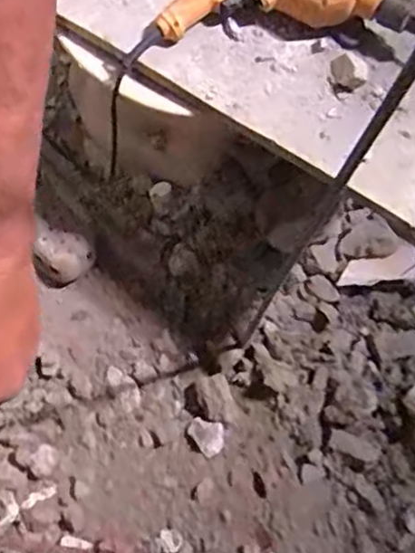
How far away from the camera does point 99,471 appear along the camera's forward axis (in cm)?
93.7

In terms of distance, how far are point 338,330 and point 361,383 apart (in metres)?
0.080

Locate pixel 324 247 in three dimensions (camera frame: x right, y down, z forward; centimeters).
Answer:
(17.7, -4.9, 103.8)

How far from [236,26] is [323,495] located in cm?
62.4

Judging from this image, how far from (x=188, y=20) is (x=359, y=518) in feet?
2.236

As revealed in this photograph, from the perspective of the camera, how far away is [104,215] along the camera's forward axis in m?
1.085

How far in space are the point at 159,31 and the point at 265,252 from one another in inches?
16.24

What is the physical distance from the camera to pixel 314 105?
2.535 feet

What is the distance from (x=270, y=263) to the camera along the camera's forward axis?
3.428 ft

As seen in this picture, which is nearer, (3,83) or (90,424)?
(3,83)

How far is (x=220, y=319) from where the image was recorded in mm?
1038

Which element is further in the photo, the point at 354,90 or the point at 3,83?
the point at 354,90

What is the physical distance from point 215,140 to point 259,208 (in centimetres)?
13.7

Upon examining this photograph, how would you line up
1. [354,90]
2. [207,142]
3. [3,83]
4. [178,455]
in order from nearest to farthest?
[3,83]
[354,90]
[178,455]
[207,142]

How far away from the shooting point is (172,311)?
1.053 metres

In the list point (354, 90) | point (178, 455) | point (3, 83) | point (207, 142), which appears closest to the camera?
point (3, 83)

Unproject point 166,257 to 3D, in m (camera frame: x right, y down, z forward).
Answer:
(-0.069, -0.034, 1.081)

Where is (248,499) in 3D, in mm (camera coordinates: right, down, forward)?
(48, 282, 931)

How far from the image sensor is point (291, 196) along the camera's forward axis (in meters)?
1.032

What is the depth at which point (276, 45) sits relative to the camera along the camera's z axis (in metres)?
0.794

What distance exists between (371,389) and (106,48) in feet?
1.999

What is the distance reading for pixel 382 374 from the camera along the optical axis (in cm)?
102.1

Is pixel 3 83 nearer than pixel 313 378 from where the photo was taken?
Yes
